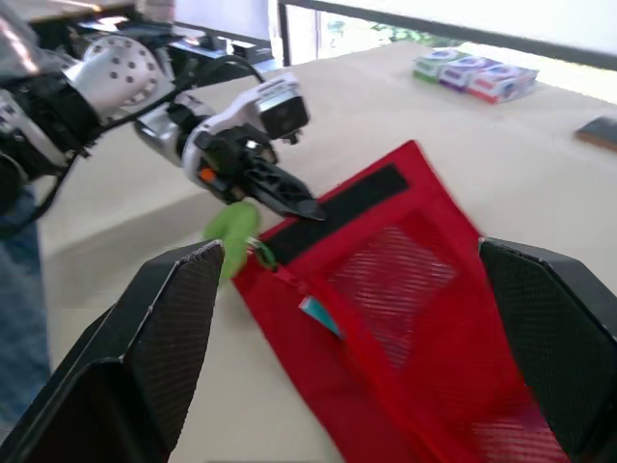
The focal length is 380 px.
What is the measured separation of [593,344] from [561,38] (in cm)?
85.7

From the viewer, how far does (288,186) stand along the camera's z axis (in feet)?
0.980

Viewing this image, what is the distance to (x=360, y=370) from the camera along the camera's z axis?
0.245m

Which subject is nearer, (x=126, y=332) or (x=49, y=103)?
(x=126, y=332)

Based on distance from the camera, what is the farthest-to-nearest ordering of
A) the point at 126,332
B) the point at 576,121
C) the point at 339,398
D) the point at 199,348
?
the point at 576,121 > the point at 339,398 > the point at 199,348 > the point at 126,332

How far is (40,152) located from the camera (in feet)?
0.981

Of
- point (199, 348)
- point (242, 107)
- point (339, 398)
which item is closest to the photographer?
point (199, 348)

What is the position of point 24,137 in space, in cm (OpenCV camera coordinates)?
(-22.1, -7.5, 28.9)

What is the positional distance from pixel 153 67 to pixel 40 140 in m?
0.113

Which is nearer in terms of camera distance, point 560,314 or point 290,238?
point 560,314

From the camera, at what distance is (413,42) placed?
31.89 inches

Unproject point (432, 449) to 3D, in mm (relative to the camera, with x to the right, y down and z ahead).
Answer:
(66, 115, 200)

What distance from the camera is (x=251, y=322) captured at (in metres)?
0.287

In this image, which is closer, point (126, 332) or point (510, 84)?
point (126, 332)

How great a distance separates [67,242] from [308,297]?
263mm

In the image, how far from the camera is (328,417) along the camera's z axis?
0.755 ft

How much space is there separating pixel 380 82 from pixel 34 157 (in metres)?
0.540

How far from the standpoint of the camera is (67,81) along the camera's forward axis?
304 mm

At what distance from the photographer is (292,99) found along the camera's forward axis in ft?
1.061

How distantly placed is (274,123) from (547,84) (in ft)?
1.674

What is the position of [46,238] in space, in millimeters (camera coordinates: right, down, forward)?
(-270, 4, 383)

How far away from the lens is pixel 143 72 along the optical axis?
32.7 centimetres

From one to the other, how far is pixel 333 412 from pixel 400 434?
4.2 centimetres
